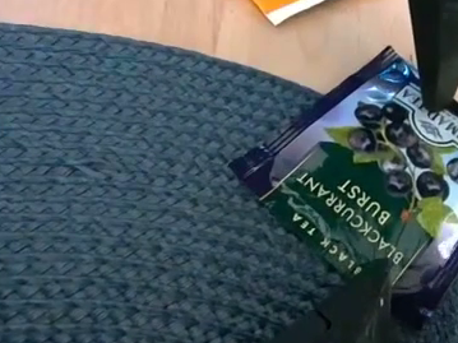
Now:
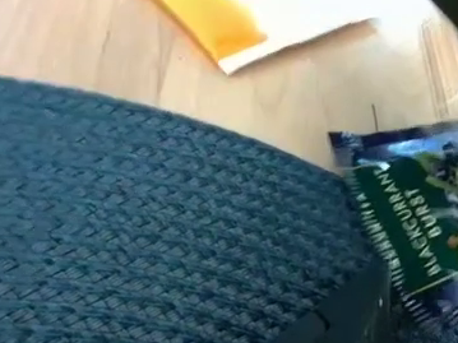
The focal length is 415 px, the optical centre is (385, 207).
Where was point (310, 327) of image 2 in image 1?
on the gripper
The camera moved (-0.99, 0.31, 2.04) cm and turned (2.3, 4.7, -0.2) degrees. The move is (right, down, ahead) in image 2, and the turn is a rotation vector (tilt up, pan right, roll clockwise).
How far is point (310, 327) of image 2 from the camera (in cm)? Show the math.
In image 1: it moves with the camera, so can't triangulate
Depth by eye ≈ 6.9 cm
